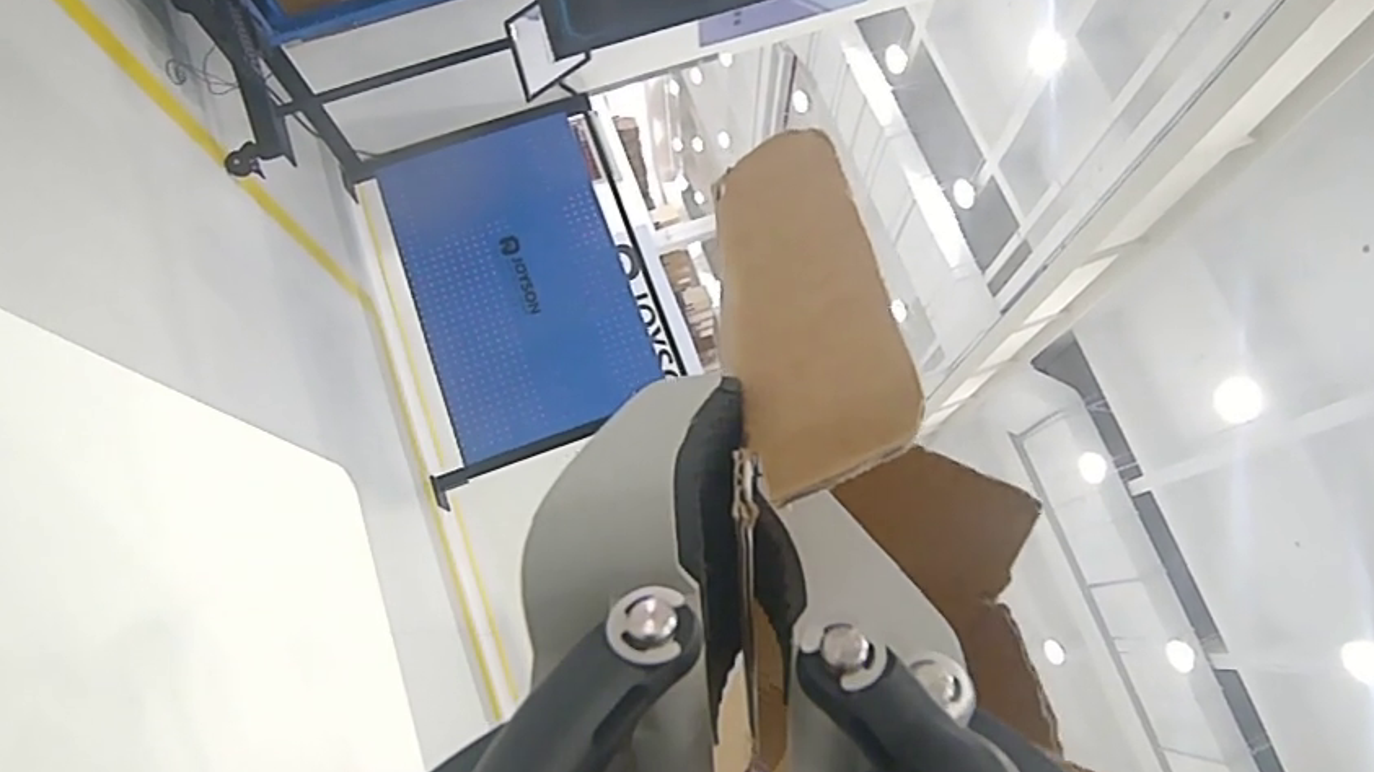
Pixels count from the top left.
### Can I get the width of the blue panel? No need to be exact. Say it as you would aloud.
Eighty-six centimetres.

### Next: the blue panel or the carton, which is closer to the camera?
The carton.

